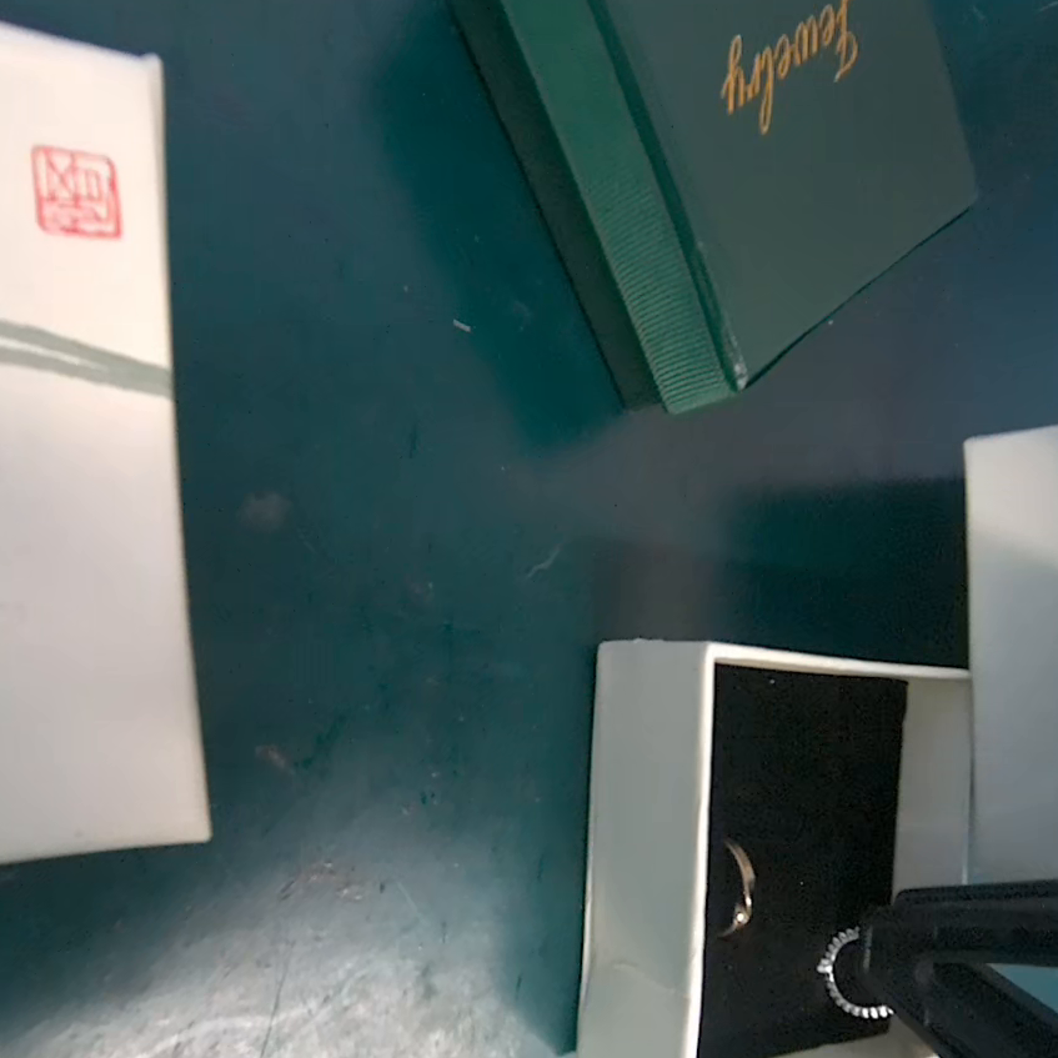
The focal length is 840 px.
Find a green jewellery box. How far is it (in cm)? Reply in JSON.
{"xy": [688, 3], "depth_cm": 13.6}
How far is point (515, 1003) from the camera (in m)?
0.169
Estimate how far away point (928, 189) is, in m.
0.167
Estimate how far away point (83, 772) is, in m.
0.096
